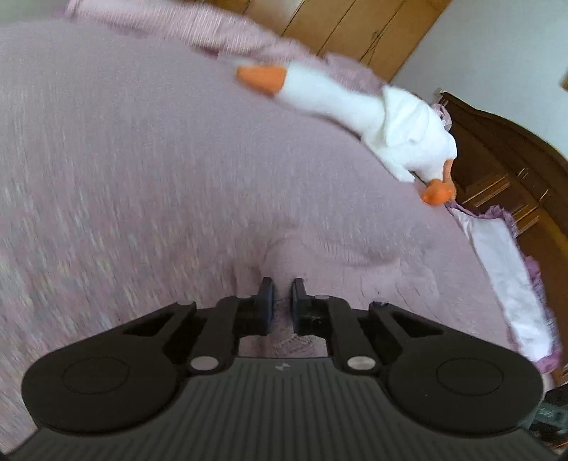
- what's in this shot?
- A black gripper is over a bunched-up bit of fabric on a mauve-pink bedspread, with a white plush goose with orange beak and feet lying further back.
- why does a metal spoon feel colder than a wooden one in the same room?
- Metal conducts heat away from your hand faster than wood does.
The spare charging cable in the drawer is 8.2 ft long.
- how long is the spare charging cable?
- 8.2 ft
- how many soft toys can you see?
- There is one soft toy.
- camera distance: the surface at (374, 145) less than the surface at (132, 185)?
- no
